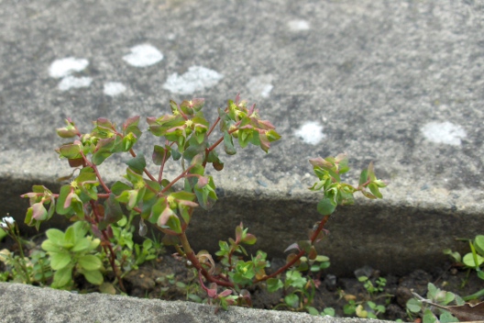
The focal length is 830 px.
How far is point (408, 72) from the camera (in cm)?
44.6
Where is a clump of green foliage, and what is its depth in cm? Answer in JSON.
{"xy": [190, 195], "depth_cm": 32.4}
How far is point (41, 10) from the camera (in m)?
0.52
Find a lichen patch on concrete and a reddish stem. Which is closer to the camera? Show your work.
Lichen patch on concrete: at (192, 81), depth ≈ 46.0 cm
Reddish stem: at (299, 253), depth ≈ 37.6 cm
Compare the depths: 37.6 < 46.0
Answer: reddish stem
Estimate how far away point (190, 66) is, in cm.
46.9
